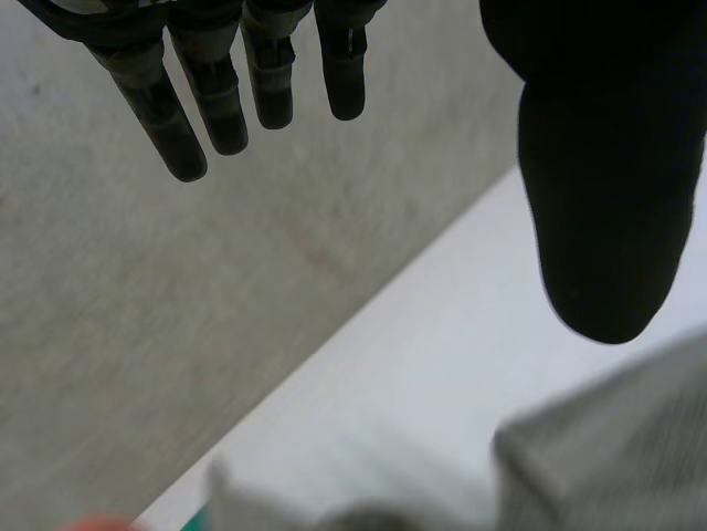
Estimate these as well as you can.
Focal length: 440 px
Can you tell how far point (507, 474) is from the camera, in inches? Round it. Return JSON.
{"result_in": 11}
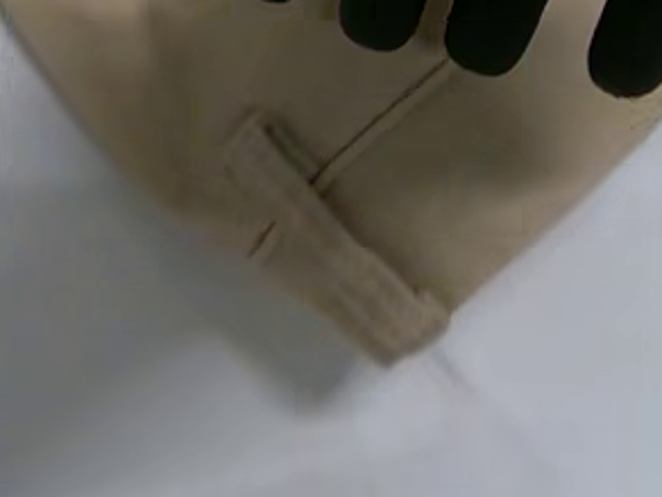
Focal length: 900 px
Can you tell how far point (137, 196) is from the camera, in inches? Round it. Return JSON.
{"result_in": 8}
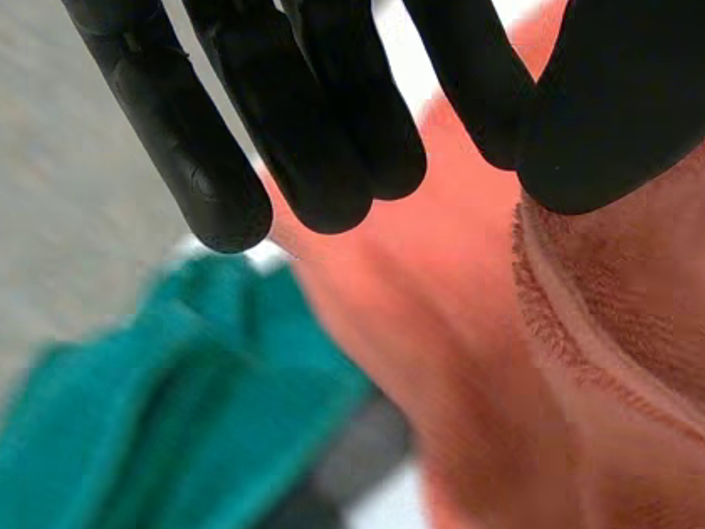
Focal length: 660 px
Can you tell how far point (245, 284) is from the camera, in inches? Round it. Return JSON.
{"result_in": 14}
